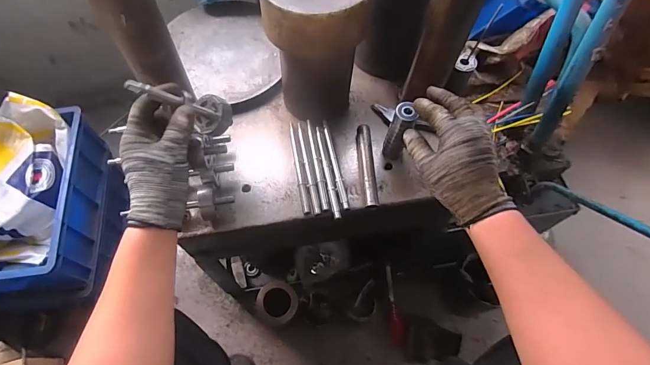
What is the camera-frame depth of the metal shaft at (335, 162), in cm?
56.5
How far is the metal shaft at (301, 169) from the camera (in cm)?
56.7
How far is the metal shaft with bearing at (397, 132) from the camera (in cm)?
53.4
